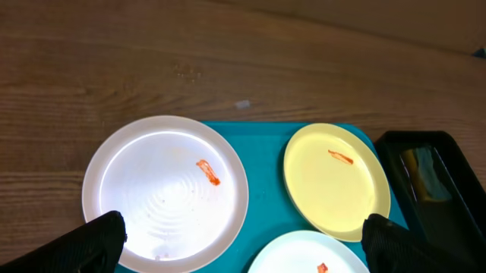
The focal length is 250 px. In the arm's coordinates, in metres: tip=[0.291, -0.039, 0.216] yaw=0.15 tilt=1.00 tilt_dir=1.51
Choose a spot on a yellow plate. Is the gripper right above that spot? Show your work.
Yellow plate: pixel (338, 182)
Going straight down, the gripper lands at: (182, 256)
Error right in the picture ≈ 0.233 m
Error up in the picture ≈ 0.115 m
Picture right, in the arm's axes = (cos(yaw), sin(yaw)) = (cos(0.15), sin(0.15)) = (0.989, 0.149)
Picture up, in the arm's axes = (-sin(yaw), cos(yaw)) = (-0.149, 0.989)
Move = error right × picture right + error up × picture up = 0.233 × (0.989, 0.149) + 0.115 × (-0.149, 0.989) = (0.213, 0.148) m
Target = tip + move = (0.291, -0.039) + (0.213, 0.148) = (0.504, 0.109) m
Distance to move = √(0.213² + 0.148²) = 0.259 m
Lined up (within 0.02 m)? 0.259 ≥ 0.02, so no
